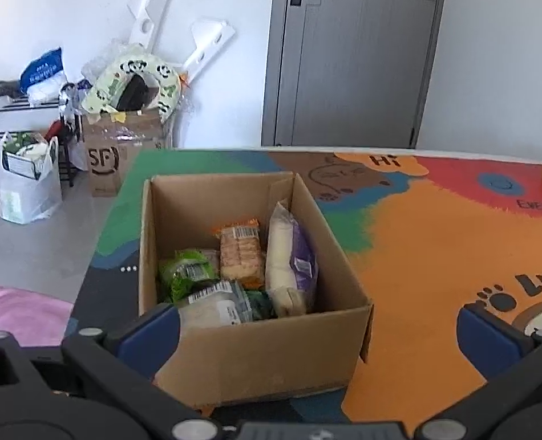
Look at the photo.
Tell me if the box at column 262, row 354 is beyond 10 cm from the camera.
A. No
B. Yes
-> B.
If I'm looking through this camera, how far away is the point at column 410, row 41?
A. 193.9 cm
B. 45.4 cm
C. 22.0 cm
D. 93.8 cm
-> A.
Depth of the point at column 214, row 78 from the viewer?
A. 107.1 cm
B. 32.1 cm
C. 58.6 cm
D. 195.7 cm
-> D.
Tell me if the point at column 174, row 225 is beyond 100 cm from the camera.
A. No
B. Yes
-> A.
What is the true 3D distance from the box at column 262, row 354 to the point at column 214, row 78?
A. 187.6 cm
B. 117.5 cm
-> A.
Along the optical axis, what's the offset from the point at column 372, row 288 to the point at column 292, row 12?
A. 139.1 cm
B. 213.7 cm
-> A.
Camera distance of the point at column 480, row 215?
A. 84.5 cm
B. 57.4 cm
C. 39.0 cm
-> B.
